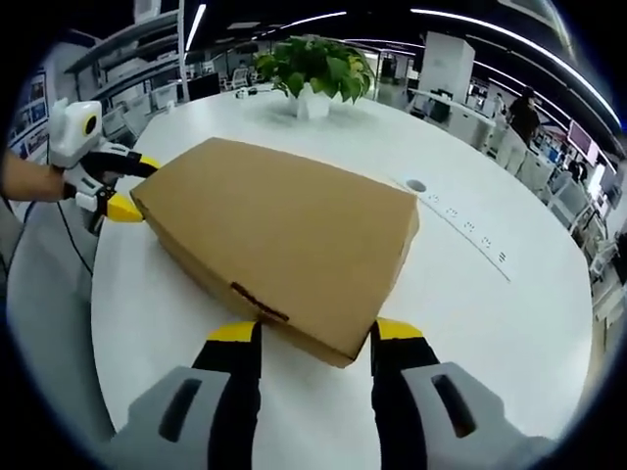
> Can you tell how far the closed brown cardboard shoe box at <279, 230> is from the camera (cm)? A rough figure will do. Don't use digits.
Fourteen centimetres.
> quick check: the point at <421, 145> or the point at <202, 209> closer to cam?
The point at <202, 209>.
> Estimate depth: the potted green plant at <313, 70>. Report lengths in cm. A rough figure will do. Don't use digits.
Forty-five centimetres.
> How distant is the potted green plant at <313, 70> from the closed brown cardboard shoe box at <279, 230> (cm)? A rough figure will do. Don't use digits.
Fifty-five centimetres.
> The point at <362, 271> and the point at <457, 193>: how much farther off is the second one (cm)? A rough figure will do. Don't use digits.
Twenty-three centimetres.
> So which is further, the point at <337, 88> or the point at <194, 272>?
The point at <337, 88>.
